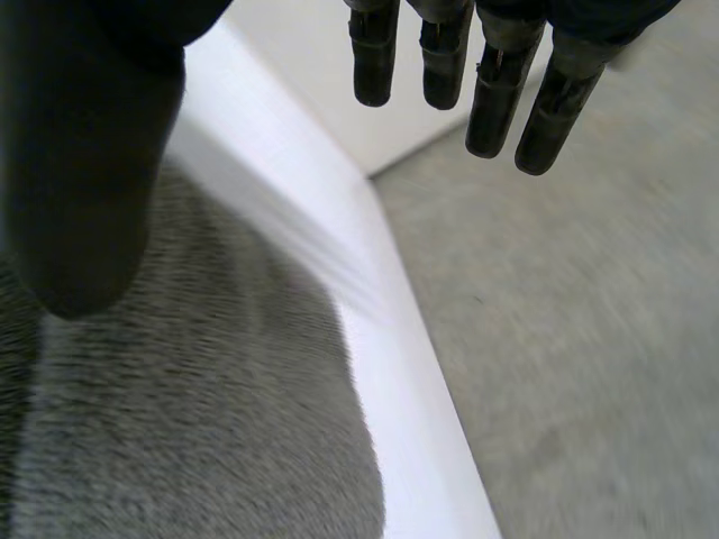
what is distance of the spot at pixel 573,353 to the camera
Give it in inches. 24.4 inches
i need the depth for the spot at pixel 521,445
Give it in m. 0.608 metres
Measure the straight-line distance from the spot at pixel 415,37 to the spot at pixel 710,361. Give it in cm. 61.8 centimetres
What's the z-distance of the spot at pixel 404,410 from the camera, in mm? 478 millimetres
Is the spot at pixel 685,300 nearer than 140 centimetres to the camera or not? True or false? true
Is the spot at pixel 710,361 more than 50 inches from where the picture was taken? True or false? false
